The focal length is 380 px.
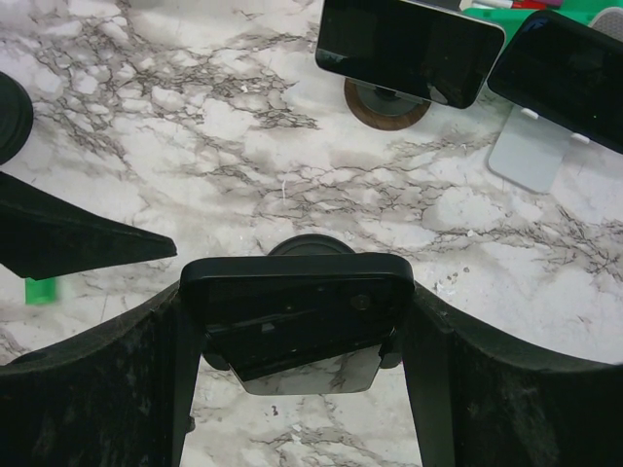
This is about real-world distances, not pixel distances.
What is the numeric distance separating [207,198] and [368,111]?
0.189m

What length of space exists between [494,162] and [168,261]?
34.5 centimetres

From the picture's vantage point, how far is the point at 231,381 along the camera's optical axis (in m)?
0.367

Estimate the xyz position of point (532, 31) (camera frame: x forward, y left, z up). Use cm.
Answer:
(30.1, -17.4, 16.4)

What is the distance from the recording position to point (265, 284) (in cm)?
11.1

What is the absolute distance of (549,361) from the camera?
0.215ft

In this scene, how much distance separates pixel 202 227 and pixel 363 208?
0.539 ft

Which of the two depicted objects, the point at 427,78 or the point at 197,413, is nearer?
the point at 427,78

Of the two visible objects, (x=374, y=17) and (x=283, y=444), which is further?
(x=283, y=444)

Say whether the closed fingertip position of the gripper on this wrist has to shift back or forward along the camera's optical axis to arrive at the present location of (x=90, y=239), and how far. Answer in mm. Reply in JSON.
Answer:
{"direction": "forward", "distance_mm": 26}

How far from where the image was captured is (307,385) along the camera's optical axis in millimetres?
199

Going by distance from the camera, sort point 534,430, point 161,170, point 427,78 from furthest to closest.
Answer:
point 161,170 → point 427,78 → point 534,430

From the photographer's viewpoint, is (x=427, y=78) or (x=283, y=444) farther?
(x=283, y=444)

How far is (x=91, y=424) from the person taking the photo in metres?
0.071

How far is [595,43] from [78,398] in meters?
0.381

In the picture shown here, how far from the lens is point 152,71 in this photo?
41.2 cm

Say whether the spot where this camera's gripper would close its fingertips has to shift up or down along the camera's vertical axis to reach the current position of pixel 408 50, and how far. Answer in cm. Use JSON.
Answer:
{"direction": "up", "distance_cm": 17.4}

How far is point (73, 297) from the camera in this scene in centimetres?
38.1

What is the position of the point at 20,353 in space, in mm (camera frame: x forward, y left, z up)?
(374, 291, -117)

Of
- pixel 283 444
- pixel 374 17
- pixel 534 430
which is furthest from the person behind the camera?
pixel 283 444

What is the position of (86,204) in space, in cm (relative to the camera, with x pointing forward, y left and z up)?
(39.3, 23.7, 3.3)

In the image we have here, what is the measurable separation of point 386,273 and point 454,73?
27.4 cm

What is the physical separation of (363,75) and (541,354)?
1.026 feet

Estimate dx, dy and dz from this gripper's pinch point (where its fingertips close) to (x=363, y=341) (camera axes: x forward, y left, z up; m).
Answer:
(0.002, -0.025, -0.022)

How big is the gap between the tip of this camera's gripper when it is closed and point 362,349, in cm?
3.9

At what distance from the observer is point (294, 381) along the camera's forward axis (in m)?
0.192

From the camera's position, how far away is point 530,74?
32.5 cm
